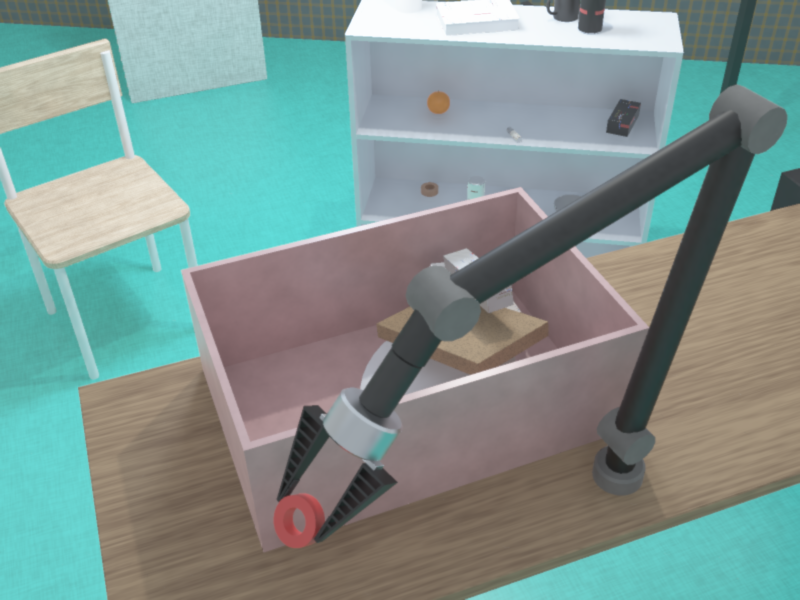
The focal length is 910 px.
Please identify which of point [418, 487] and point [315, 40] is nearest the camera.

Point [418, 487] is nearer the lens.

Please identify which of point [261, 434] and point [65, 222] is nearest the camera.

Point [261, 434] is nearer the lens.

Please identify which of point [385, 501] and point [28, 441] is nearest the camera.

Point [385, 501] is nearer the lens.

Say the depth of point [735, 230]. I need it in feet.

6.1 feet or so.

How far apart are point [65, 222] and point [315, 40] in real space, point to point? I need it in feet.

Straight line: 7.7 feet.

I'm wondering how far point [735, 230] is from point [261, 434]. I need it in feet.

Close to 3.5 feet.

